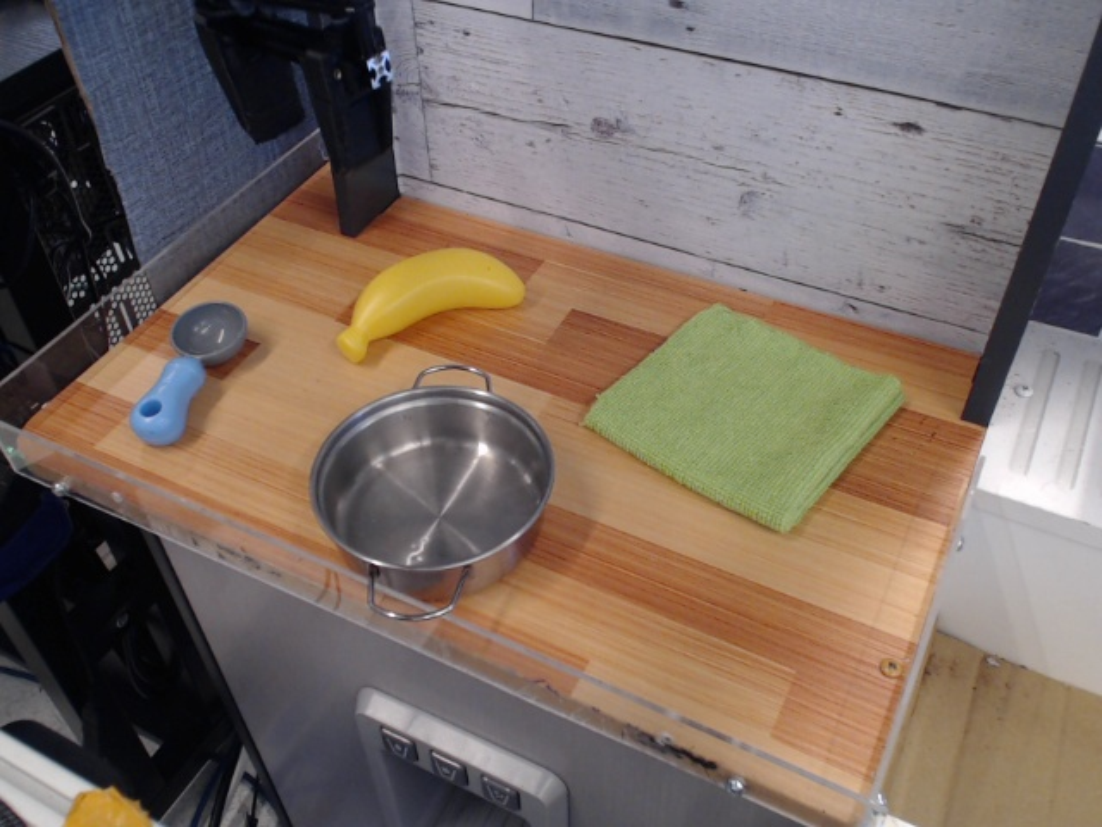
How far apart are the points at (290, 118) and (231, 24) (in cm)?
4.6
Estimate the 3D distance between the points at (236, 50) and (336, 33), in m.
0.07
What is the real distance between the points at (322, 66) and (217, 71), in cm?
7.2
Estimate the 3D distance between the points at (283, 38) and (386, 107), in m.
0.04
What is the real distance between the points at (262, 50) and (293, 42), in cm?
2.4
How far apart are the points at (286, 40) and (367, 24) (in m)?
0.04
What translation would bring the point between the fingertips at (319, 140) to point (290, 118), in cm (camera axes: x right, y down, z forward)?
-1.6, -1.3, 1.6
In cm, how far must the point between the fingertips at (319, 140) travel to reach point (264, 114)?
2.7
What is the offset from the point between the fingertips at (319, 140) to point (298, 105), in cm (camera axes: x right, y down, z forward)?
-1.2, -1.9, 1.7
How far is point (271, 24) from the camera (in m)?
0.38
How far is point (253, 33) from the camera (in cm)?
38.6
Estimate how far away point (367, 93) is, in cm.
37.1
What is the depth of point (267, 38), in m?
0.38
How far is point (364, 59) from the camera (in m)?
0.35
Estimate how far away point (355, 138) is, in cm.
38.5
